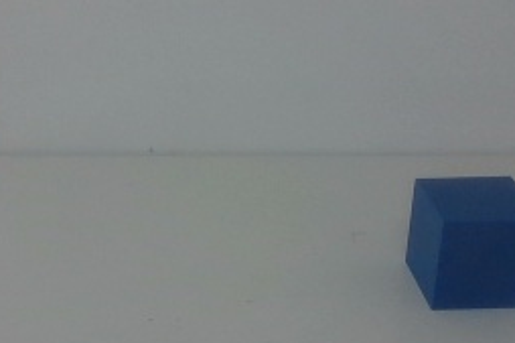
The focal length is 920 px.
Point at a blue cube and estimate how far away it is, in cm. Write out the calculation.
Pixel: (479, 222)
Edge pixels: (476, 177), (476, 307)
Span in the image = 307 - 177 = 130 px
Actual span: about 6.8 cm
Depth = focal length * actual span / span in the image = 920 * 6.8 / 130 = 48.1 cm
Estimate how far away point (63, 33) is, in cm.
61.3
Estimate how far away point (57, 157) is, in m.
0.65
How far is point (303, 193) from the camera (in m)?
0.59
